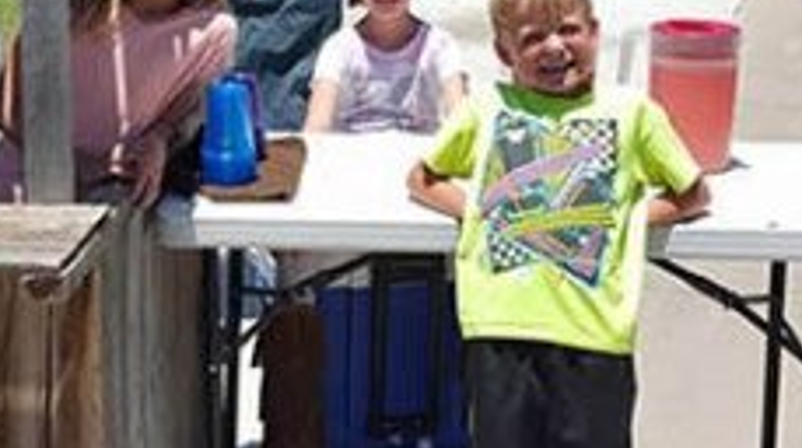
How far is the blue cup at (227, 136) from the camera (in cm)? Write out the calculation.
Opposite edges: (230, 72), (230, 188)
Actual span ≈ 21.3 cm
Apparent span = 188 − 72 = 116 px
Focal length ≈ 1550 px
Depth = focal length × actual span / apparent span = 1550 × 21.3 / 116 = 284.6 cm
